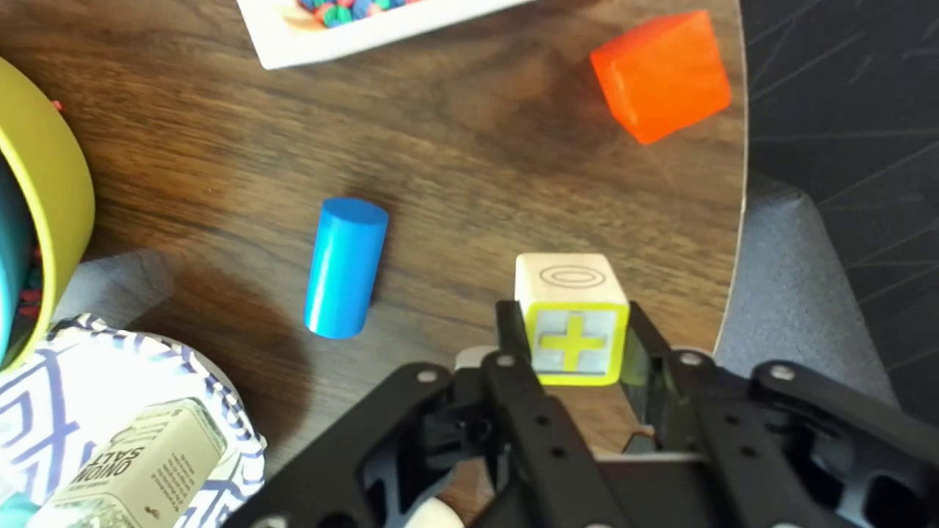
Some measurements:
When painting this scene from back to front, would the blue cylinder located at [353, 218] be painted after the wooden block located at [572, 299]? -> no
If the wrist camera rolled 180 degrees about its lens axis, on which side of the orange block located at [656, 64] would the blue cylinder located at [353, 218] appear, left or right? -> right
Seen from in front of a backlit sign showing this photo, does the orange block located at [656, 64] appear to the right or left of the blue cylinder located at [353, 218]? -> right
